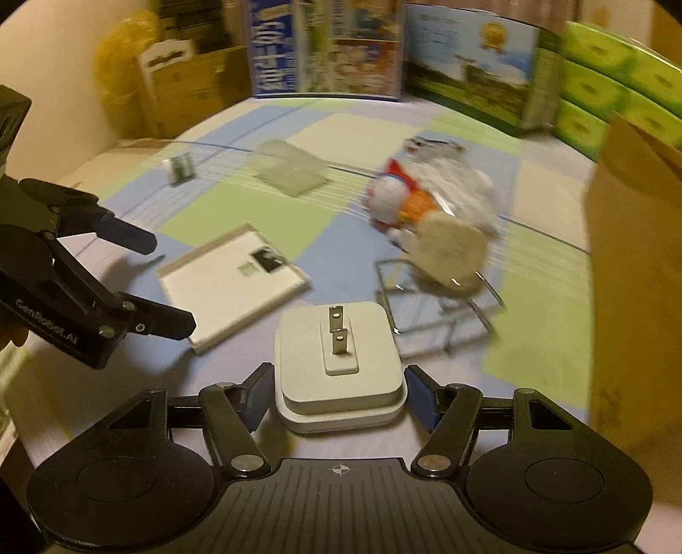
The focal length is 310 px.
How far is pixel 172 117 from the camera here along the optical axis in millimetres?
1053

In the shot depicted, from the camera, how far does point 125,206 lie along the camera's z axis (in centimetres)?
29.7

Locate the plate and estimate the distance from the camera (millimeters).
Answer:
(235, 281), 215 millimeters

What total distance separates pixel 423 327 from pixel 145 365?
177 mm

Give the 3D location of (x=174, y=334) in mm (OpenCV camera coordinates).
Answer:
(-87, 21, 152)

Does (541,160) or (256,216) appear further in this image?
(541,160)

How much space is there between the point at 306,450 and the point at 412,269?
0.469 feet

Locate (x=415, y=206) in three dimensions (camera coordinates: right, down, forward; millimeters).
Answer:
(54, -63, 219)

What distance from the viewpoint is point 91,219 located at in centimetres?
16.4

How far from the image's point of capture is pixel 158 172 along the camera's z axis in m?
0.35

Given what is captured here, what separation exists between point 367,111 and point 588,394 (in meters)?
0.48

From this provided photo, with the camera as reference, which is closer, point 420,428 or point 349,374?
point 349,374

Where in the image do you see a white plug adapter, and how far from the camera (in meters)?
(339, 362), 0.127 meters

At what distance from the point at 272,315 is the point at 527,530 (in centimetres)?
18.2

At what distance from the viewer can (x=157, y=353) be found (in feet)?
0.58

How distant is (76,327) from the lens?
8.8cm

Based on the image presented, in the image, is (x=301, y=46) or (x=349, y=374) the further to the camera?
(x=301, y=46)

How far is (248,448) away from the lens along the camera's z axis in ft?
0.20

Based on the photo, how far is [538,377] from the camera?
0.16 metres
